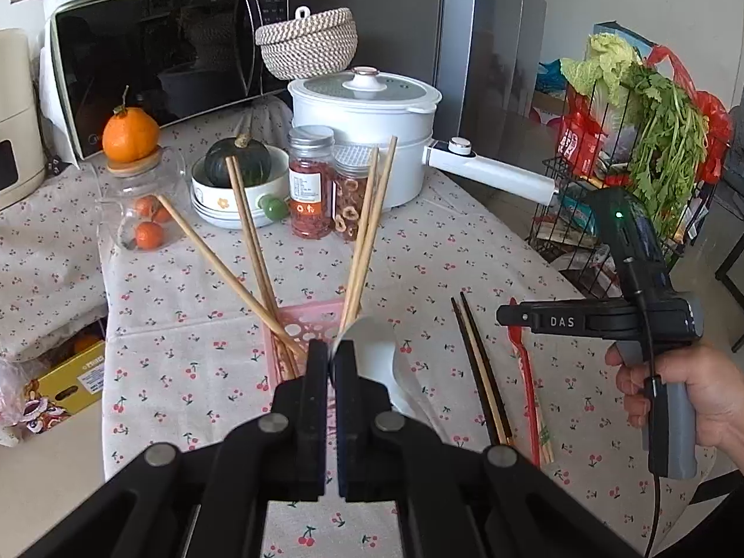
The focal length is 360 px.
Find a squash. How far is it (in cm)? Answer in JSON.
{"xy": [252, 156], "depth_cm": 49.3}
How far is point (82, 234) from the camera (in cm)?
53.5
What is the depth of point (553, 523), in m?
0.05
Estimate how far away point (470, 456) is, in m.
0.07
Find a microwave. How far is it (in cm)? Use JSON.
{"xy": [170, 42], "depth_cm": 47.3}
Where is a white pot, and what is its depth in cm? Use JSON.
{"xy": [367, 105], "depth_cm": 43.2}
